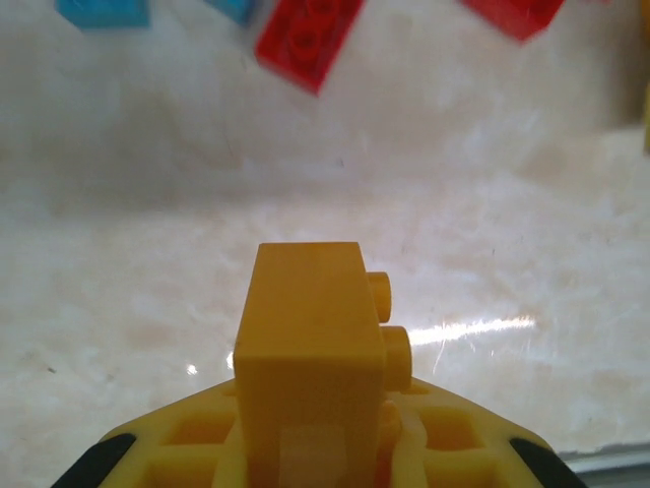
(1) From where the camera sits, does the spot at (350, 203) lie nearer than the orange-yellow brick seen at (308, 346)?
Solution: no
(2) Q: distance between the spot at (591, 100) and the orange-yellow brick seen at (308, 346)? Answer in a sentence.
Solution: As the crow flies, the spot at (591, 100) to the orange-yellow brick seen at (308, 346) is 0.221m.
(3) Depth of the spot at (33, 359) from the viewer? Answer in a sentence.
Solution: The depth at the spot at (33, 359) is 0.202m.
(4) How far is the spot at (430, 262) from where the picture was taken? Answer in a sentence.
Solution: The spot at (430, 262) appears at a camera distance of 0.207m.
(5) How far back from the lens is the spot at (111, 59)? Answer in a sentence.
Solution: The depth at the spot at (111, 59) is 0.183m.
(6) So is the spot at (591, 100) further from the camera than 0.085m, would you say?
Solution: yes
